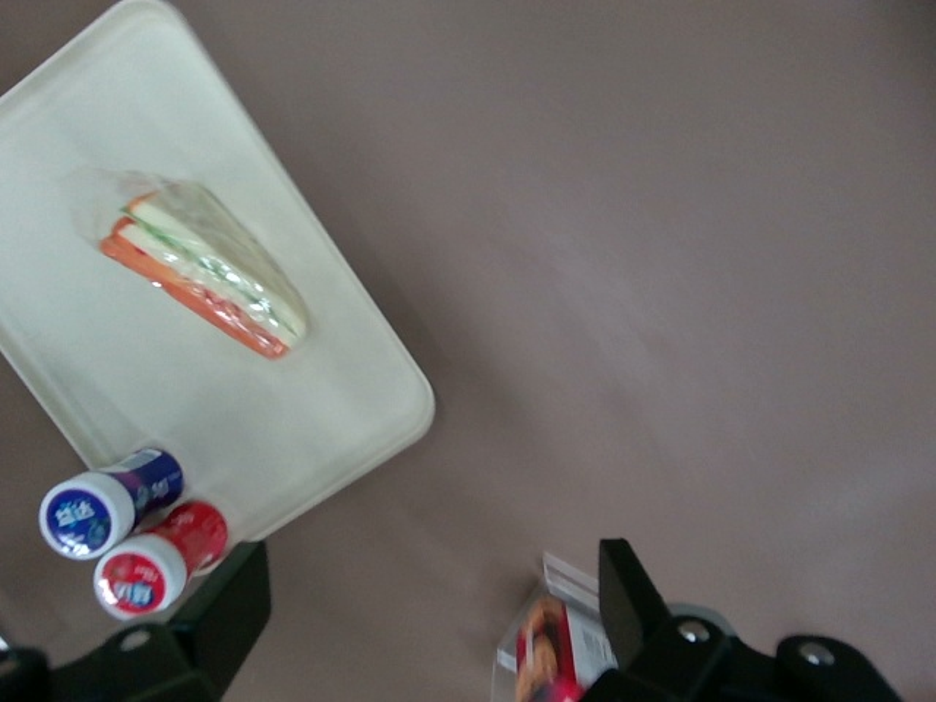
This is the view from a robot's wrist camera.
For the fingertips to be even with the tray seen at [127, 372], the arm must advance 29 centimeters.
In its own frame, the gripper should go toward the tray seen at [127, 372] by 27 centimeters to the left and 0 centimeters up.
